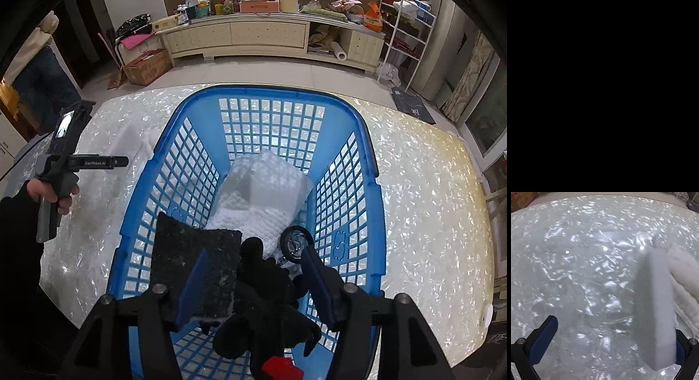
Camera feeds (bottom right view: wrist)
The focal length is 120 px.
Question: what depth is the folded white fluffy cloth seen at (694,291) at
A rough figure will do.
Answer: 12 cm

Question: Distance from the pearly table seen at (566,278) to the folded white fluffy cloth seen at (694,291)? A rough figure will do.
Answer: 16 cm

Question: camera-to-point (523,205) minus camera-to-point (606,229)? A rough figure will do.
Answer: 60 cm

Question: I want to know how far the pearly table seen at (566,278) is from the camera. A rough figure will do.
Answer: 14 cm

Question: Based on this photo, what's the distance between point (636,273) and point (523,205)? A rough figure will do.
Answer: 136 cm

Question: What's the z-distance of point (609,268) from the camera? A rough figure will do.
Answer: 15 cm

